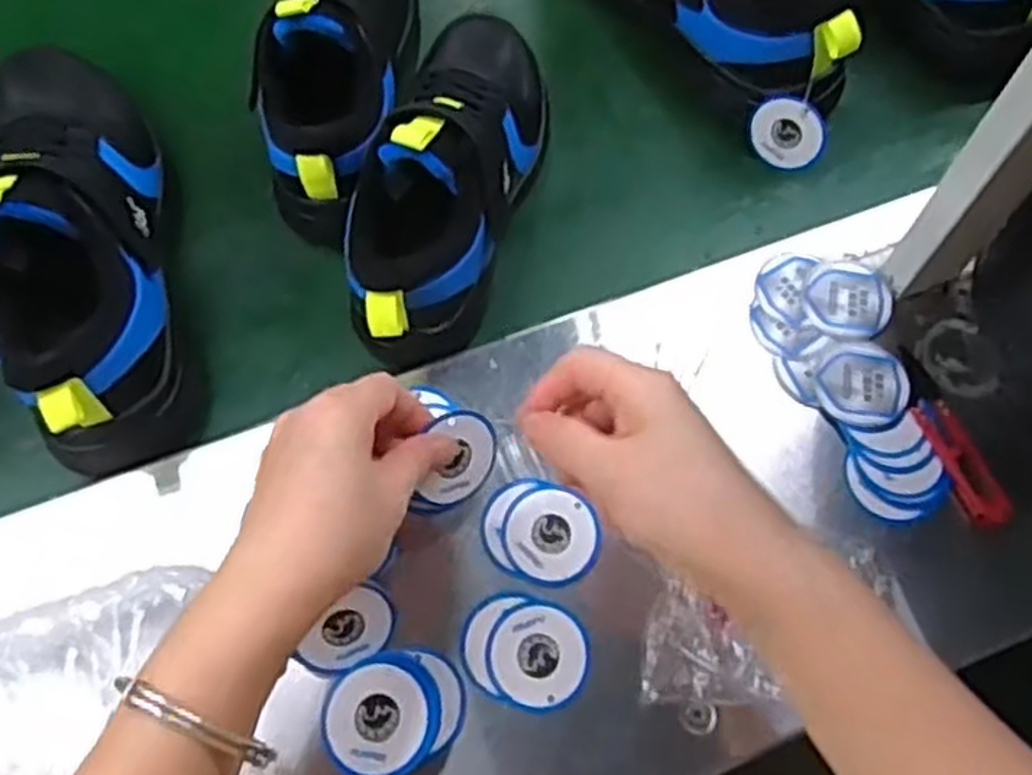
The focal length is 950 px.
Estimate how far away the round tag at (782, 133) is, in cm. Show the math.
Endpoints: (747, 133), (827, 133)
True size ~ 5.1 cm
Size in the image = 827 - 747 = 80 px
Depth = focal length * true size / size in the image = 950 * 5.1 / 80 = 60.6 cm
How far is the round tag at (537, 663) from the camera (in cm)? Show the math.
Endpoints: (537, 602), (537, 713)
True size ~ 5.3 cm
Size in the image = 713 - 602 = 111 px
Depth = focal length * true size / size in the image = 950 * 5.3 / 111 = 45.4 cm
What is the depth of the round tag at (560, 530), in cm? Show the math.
Endpoints: (554, 487), (554, 586)
True size ~ 5.0 cm
Size in the image = 586 - 487 = 99 px
Depth = focal length * true size / size in the image = 950 * 5.0 / 99 = 48.0 cm
